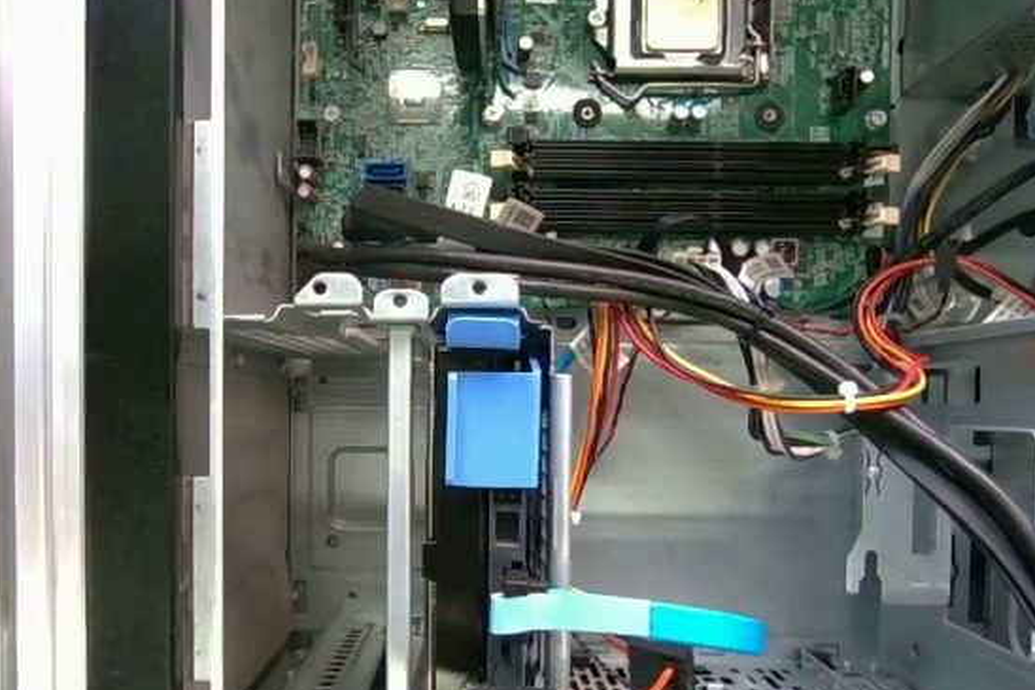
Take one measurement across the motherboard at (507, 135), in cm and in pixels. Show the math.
True size ≈ 24.3 cm
Endpoints: (297, 135), (890, 135)
Size in the image = 890 − 297 = 593 px
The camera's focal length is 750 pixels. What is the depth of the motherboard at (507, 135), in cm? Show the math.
Depth = focal length × true size ÷ size in the image = 750 × 24.3 ÷ 593 = 30.7 cm
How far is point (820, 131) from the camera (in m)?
0.30
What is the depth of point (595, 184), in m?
0.30
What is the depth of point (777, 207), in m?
0.30
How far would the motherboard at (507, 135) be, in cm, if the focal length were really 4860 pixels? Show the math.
Depth = focal length × true size ÷ size in the image = 4860 × 24.3 ÷ 593 = 199.2 cm
